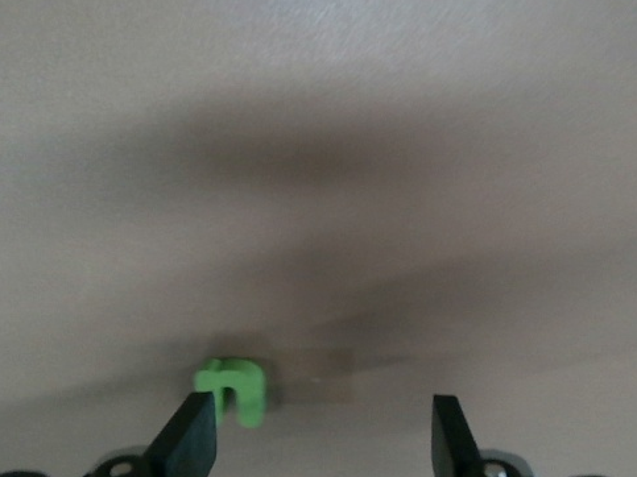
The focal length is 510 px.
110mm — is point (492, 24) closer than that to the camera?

no

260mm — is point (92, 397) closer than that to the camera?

yes

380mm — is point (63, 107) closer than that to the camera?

yes

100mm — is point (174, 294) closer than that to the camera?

no

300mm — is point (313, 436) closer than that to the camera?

yes

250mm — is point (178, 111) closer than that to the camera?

yes

